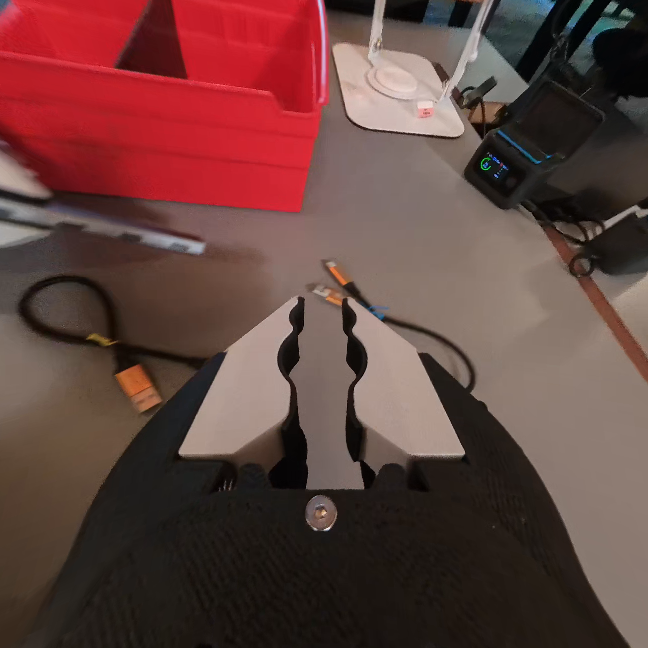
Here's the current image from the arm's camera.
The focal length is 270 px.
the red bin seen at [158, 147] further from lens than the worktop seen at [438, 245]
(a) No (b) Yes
a
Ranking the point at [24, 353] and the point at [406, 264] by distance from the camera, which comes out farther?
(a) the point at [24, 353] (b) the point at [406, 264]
b
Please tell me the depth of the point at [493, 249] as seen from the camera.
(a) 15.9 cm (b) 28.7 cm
b
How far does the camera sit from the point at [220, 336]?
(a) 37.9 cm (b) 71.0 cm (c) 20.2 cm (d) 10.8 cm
c
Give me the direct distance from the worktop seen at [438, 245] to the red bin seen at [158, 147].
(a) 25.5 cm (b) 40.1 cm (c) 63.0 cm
a
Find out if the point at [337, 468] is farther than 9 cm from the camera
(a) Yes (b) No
a
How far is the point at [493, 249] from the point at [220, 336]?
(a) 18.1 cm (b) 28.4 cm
b
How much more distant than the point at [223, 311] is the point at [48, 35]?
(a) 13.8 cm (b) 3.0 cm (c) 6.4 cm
c
